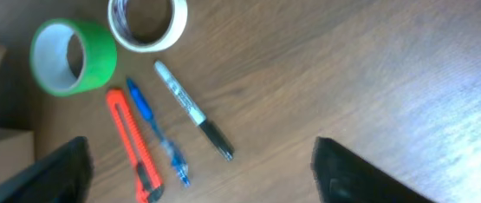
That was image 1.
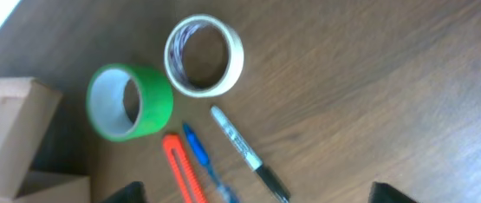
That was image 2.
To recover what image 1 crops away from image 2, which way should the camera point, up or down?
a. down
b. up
b

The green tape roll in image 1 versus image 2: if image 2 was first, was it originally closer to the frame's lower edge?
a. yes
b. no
a

